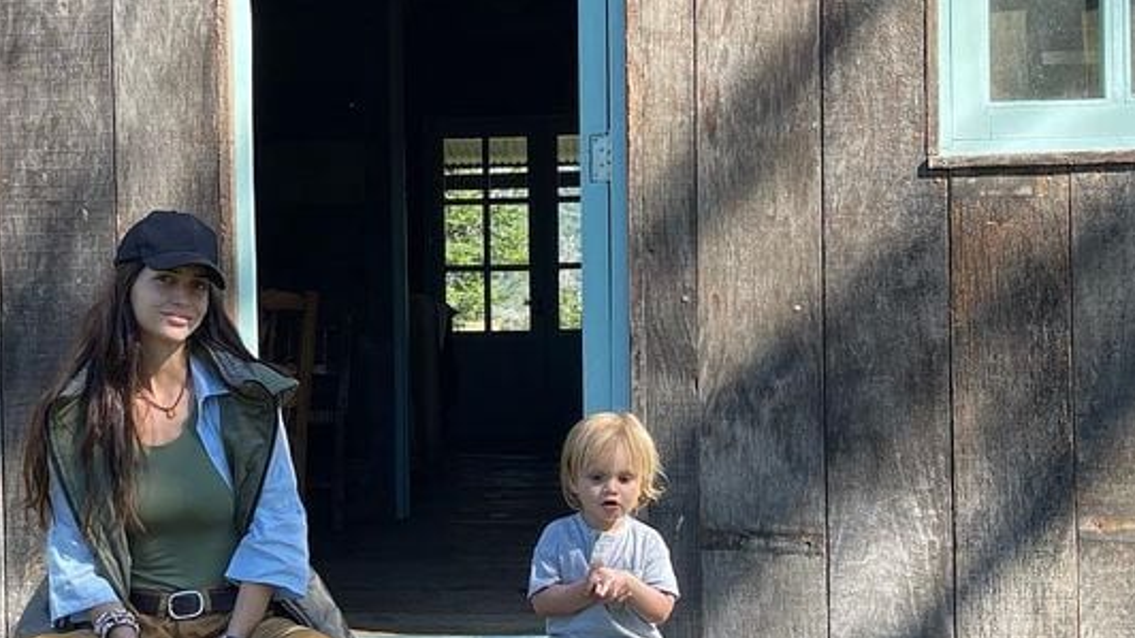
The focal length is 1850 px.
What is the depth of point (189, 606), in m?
3.22
